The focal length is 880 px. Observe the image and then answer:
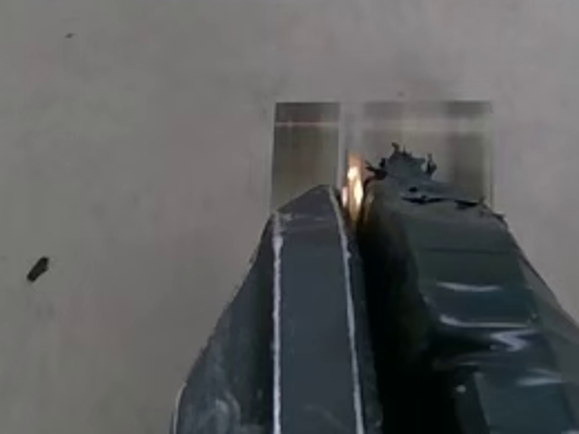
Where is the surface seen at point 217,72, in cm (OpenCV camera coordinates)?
(-1.1, -2.2, 13.0)

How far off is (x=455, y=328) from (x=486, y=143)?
0.058 meters

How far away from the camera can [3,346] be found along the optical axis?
0.123m

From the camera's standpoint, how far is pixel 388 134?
0.403 feet

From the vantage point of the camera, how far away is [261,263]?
77 millimetres

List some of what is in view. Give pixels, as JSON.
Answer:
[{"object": "gold coin", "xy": [352, 190]}]

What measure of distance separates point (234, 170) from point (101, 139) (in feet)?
0.071

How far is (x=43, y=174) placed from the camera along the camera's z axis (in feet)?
0.427

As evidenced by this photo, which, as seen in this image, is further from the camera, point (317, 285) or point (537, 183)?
point (537, 183)

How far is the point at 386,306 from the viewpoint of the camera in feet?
0.245

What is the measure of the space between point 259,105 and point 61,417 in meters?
0.051

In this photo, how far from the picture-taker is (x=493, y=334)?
66 millimetres

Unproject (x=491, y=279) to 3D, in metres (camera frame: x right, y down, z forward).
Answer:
(0.016, 0.005, 0.071)

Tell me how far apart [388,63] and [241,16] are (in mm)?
24

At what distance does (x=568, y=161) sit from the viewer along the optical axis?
0.118m

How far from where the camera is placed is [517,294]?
0.070 meters

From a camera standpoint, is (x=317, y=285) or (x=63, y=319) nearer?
(x=317, y=285)
